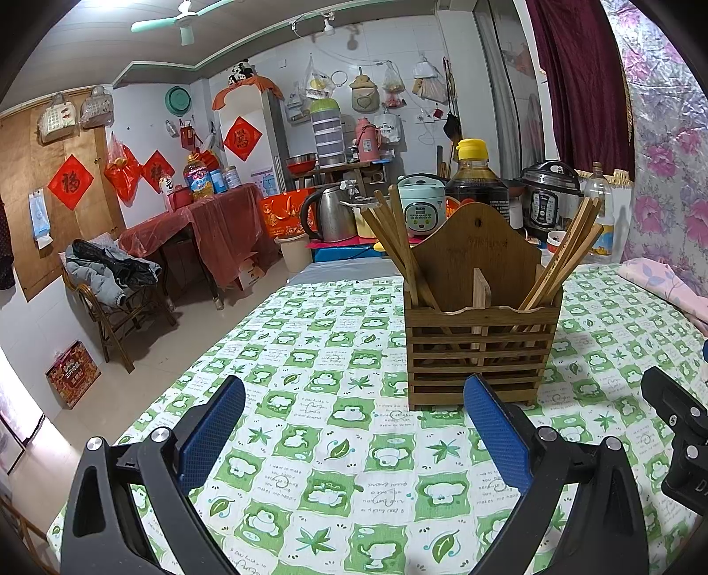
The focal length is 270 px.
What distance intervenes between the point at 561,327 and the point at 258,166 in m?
2.50

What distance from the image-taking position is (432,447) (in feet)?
0.71

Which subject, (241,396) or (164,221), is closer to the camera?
(241,396)

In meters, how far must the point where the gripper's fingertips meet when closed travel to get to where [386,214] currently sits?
0.11

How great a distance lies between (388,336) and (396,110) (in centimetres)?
232.8

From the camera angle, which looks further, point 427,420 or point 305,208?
point 305,208

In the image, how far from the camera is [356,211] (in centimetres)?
99.6

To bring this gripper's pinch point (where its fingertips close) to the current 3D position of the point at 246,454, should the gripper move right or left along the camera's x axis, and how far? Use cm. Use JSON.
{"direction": "left", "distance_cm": 10.9}

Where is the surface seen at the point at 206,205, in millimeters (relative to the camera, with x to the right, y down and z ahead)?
(-914, -587, 1419)

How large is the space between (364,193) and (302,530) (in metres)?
2.10

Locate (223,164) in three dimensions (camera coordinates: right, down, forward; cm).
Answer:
(-138.0, -143.9, 235.3)

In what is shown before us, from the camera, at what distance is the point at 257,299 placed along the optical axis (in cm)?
182.7

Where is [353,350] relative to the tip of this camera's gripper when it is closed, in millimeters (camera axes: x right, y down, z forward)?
(-2, 35, 252)

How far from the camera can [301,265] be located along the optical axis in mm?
2065

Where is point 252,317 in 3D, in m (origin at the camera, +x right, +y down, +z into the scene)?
(-0.215, 0.033, 0.541)

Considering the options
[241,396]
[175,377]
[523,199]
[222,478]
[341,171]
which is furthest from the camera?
[341,171]

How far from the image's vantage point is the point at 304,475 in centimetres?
20.5

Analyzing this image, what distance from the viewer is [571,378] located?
0.24 meters

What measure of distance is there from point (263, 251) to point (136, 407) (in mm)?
1580

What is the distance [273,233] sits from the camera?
2043mm

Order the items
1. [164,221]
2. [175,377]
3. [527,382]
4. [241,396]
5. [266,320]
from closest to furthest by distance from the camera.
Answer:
1. [241,396]
2. [527,382]
3. [266,320]
4. [175,377]
5. [164,221]

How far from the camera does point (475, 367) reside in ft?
0.76

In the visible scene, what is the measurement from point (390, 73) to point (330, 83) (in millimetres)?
561

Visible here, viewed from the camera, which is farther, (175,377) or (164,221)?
(164,221)

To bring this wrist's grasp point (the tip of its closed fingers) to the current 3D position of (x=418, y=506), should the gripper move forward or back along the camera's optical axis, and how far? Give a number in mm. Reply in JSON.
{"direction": "forward", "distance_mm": 35}

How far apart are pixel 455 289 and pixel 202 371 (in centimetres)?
37.8

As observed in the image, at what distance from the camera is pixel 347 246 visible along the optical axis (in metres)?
0.99
